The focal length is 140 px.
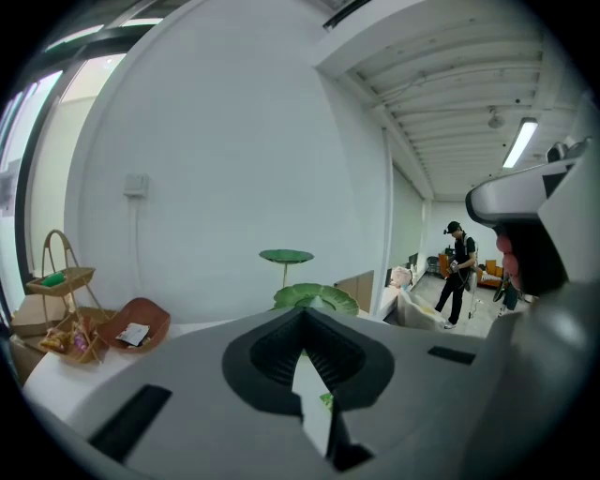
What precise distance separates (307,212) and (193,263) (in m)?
0.61

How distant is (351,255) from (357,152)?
866mm

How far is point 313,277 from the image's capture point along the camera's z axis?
2.855 feet

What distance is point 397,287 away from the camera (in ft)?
7.70

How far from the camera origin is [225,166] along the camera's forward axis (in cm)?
51.2

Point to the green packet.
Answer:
(325, 402)

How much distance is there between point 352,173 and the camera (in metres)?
1.02

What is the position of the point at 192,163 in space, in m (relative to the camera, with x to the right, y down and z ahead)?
(-0.427, -0.290, 0.435)

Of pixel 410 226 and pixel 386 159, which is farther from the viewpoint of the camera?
pixel 410 226

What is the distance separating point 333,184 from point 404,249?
8.636 ft

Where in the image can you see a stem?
(285, 276)

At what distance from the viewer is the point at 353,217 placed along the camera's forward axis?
106.1 cm

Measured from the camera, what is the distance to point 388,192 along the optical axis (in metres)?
1.44

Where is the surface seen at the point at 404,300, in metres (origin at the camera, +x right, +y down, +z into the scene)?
(1.493, 0.917, 1.696)

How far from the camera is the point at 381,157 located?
52.02 inches

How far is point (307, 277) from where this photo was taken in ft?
2.75

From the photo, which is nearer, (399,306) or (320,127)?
(320,127)

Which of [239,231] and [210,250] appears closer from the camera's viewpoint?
[210,250]

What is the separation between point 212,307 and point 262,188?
582 mm
